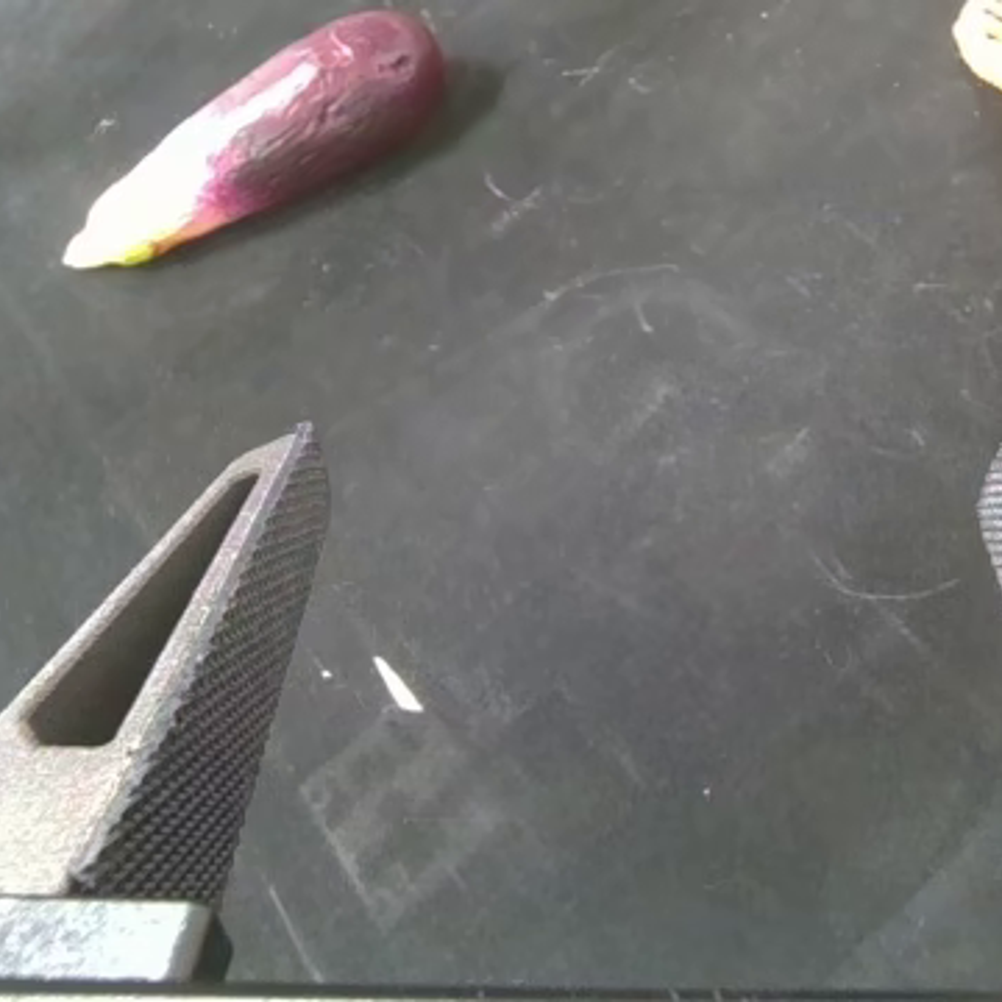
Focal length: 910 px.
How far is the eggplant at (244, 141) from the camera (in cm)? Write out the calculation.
Physical span ≈ 4.2 cm
Edge pixels: (219, 96), (278, 201)
Span in pixels = √((278 − 219)² + (201 − 96)²) = 120 px
Depth = focal length × physical span / span in pixels = 910 × 4.2 / 120 = 31.9 cm
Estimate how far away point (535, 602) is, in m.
0.263
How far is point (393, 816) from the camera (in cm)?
25.1
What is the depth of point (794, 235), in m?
0.286
